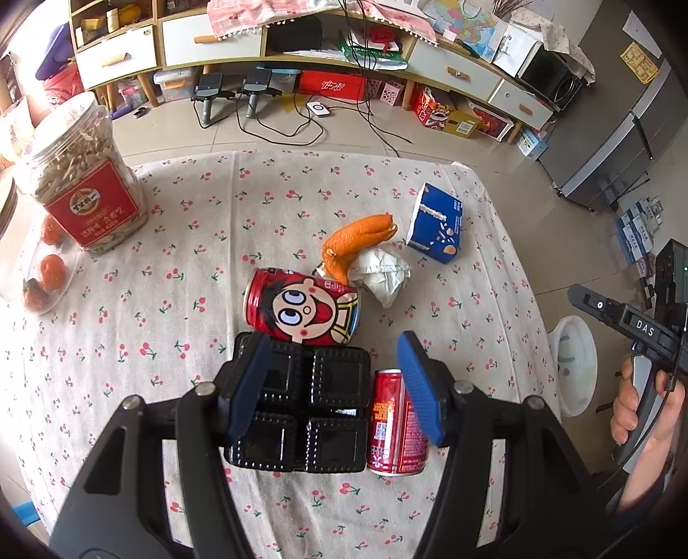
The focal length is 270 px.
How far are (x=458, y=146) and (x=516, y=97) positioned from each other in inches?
18.90

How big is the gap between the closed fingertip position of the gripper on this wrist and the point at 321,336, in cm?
6.4

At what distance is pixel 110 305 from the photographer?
0.620 ft

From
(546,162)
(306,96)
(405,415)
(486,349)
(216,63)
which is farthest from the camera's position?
(546,162)

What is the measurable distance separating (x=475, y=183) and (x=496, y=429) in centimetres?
42.5

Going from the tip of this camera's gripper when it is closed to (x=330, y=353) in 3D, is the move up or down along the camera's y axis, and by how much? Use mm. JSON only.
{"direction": "down", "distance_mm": 27}

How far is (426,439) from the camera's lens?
164 millimetres

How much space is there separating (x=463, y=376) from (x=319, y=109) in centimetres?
98.3

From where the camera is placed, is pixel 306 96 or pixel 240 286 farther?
pixel 306 96

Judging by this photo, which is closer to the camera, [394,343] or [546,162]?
[394,343]

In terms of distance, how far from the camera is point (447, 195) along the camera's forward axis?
0.308m

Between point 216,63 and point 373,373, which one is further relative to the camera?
point 216,63

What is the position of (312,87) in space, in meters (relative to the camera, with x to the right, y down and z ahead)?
(-0.085, -0.755, 0.902)

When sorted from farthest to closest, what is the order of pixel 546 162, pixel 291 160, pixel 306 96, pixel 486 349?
1. pixel 546 162
2. pixel 306 96
3. pixel 291 160
4. pixel 486 349

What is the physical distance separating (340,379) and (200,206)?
0.726 feet

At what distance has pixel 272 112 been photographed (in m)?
0.840

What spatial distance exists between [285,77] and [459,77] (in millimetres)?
737

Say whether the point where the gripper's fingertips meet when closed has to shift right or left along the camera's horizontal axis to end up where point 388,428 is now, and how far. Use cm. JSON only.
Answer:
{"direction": "right", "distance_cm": 4.1}

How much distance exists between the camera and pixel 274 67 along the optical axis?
78.6 centimetres

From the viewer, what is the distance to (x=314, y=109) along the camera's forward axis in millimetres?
873

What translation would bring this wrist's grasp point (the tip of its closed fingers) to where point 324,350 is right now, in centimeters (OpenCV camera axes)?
(-0.7, 2.5, 6.2)

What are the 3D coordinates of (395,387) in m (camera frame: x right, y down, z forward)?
(0.047, 0.088, 0.181)

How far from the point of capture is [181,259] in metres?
0.226

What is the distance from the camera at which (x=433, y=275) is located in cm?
28.3

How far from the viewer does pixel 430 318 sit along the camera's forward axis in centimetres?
26.0

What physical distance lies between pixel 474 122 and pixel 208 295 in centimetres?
130.4

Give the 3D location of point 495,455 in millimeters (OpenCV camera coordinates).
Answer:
(184, 209, 202)
